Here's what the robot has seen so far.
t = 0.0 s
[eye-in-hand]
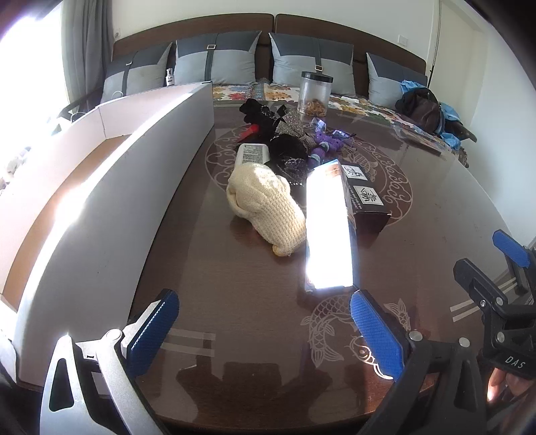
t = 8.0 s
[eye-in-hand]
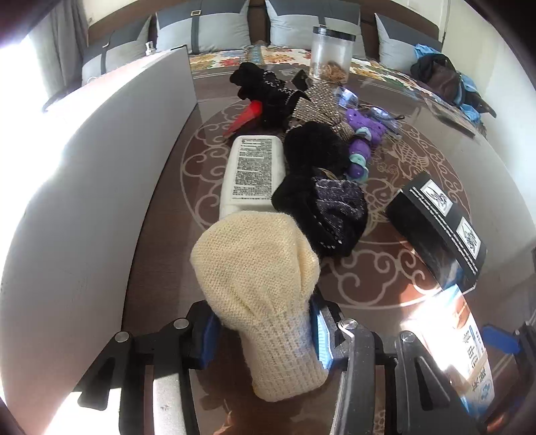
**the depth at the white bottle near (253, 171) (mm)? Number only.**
158

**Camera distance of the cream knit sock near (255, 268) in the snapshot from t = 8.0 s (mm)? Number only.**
86

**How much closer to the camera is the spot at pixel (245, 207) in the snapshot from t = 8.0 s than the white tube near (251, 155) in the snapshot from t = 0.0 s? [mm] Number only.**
139

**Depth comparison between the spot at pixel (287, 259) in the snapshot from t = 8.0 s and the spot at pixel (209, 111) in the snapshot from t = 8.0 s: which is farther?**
spot at pixel (209, 111) in the snapshot from t = 8.0 s

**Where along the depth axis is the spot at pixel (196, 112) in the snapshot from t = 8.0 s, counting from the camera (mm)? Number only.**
242

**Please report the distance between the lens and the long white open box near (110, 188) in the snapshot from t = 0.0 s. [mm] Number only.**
118

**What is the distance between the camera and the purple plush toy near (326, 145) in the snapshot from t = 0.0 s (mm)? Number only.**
312

